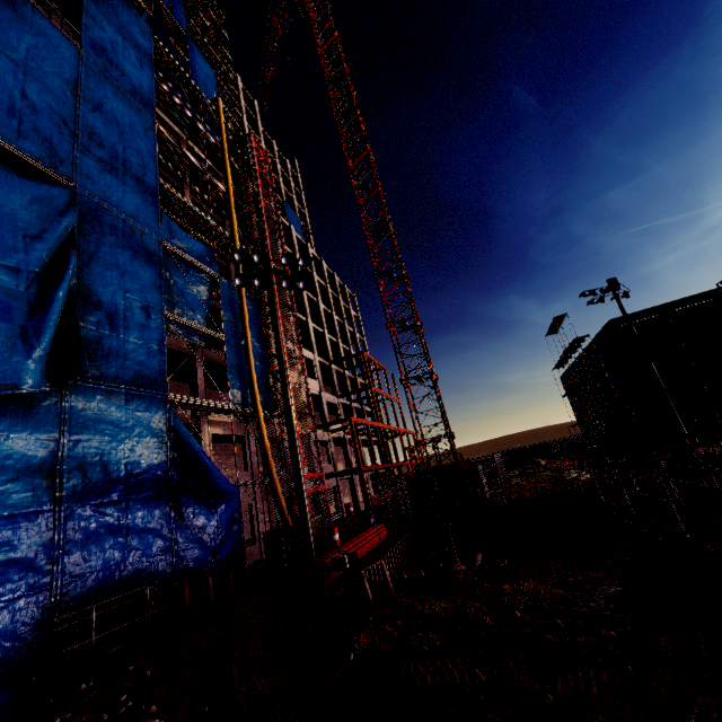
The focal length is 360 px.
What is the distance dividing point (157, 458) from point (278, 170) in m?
52.6

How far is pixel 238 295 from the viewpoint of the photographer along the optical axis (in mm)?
22438

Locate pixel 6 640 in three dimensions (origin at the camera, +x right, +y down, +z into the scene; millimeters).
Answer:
(-8507, 6695, 8656)

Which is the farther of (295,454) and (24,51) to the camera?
(24,51)

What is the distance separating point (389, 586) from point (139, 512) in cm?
921

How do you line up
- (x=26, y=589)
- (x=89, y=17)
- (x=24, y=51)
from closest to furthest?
(x=26, y=589), (x=24, y=51), (x=89, y=17)

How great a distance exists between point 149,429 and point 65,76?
15.5 meters

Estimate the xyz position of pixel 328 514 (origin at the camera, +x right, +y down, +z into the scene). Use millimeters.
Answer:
(-2053, 9831, 23047)

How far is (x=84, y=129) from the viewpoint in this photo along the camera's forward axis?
15398mm

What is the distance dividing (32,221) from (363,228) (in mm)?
25712

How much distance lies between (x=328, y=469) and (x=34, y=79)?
28816mm

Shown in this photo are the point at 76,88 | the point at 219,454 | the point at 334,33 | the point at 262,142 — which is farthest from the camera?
the point at 262,142

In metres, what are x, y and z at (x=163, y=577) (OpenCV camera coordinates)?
(-6.99, 7.63, 12.75)

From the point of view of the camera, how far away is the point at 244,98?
5394cm

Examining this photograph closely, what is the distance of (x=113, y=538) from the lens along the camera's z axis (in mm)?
11594

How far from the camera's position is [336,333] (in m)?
45.0

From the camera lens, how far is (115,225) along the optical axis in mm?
15445

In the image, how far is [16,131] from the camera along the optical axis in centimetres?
1262

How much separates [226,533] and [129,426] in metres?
6.37

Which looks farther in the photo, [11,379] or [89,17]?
[89,17]

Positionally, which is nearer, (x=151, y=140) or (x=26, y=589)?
(x=26, y=589)

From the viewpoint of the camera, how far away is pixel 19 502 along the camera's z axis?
9.66 m

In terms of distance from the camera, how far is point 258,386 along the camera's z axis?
2197 centimetres
